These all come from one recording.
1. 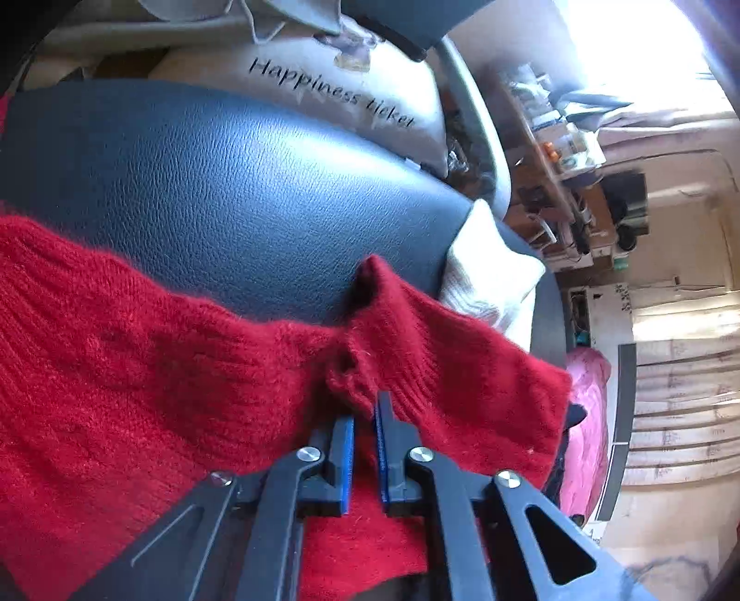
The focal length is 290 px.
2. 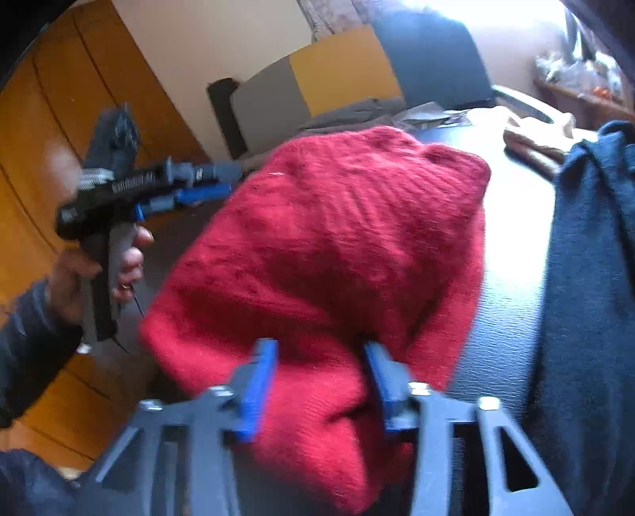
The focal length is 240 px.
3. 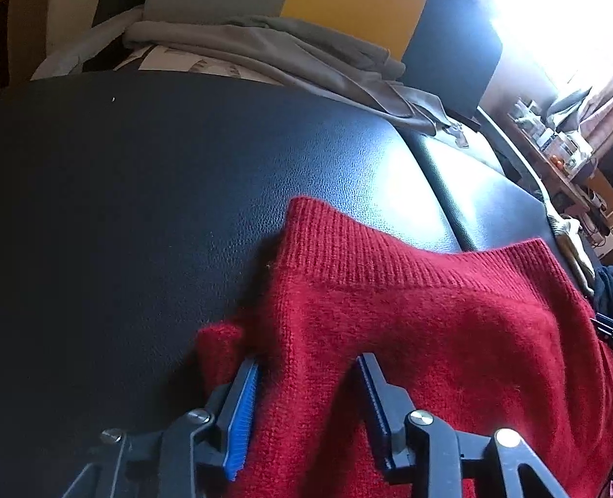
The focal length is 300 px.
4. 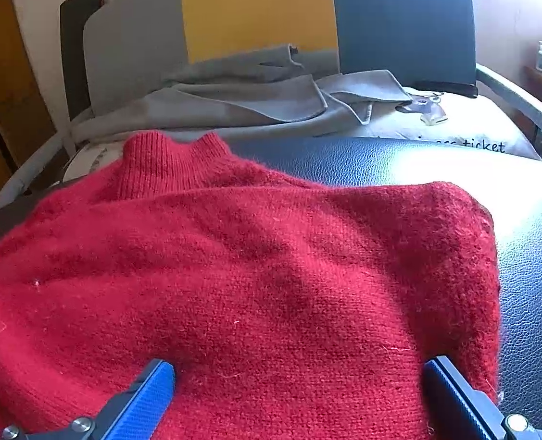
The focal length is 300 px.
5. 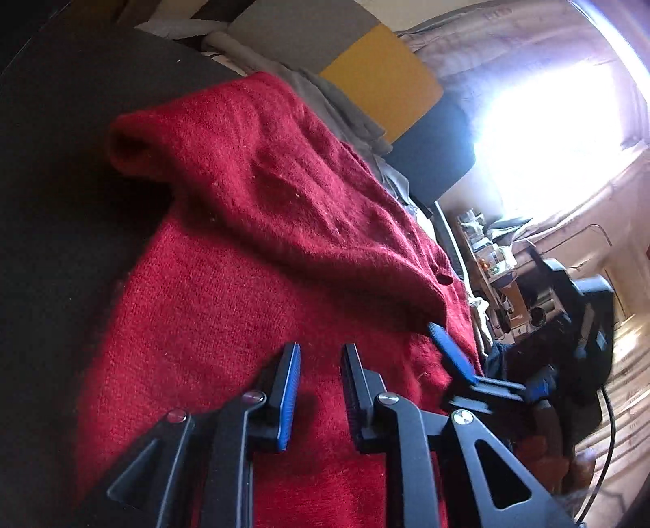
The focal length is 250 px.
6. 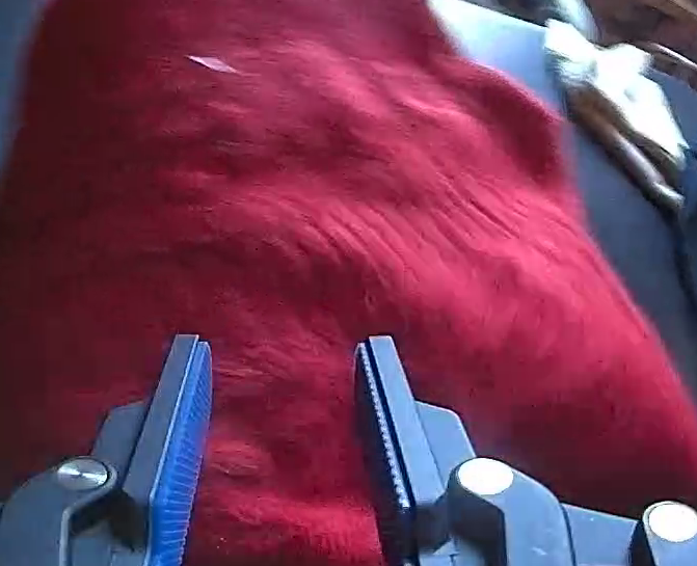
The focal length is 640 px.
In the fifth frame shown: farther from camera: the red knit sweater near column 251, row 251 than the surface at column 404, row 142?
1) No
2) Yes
1
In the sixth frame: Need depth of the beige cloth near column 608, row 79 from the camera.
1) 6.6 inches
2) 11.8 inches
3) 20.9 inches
3
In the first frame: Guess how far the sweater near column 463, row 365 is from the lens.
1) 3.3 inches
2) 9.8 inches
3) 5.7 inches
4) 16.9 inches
3
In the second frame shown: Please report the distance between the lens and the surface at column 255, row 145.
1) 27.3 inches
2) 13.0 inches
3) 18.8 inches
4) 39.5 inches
4
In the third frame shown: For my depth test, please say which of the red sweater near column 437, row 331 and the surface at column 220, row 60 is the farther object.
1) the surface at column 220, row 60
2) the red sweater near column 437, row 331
1
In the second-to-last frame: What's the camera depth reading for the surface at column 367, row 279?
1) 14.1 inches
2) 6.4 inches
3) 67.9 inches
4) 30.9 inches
2
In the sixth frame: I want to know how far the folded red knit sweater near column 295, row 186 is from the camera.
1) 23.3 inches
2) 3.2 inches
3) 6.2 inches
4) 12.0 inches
3
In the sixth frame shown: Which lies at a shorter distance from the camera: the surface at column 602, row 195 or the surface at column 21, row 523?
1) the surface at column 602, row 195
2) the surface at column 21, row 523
2
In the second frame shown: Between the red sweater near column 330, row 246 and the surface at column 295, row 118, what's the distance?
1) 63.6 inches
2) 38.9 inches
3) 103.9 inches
2
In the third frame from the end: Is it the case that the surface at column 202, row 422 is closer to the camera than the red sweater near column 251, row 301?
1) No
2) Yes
2
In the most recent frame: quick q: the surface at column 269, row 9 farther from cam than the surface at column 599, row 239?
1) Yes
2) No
2
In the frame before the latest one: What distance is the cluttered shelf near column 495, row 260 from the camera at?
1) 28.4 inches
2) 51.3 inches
2
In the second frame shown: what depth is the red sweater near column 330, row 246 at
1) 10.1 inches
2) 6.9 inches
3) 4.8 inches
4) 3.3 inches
3
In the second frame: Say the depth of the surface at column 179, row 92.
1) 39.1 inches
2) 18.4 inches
1
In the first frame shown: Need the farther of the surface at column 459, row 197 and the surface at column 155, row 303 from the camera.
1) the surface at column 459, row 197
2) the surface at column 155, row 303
1
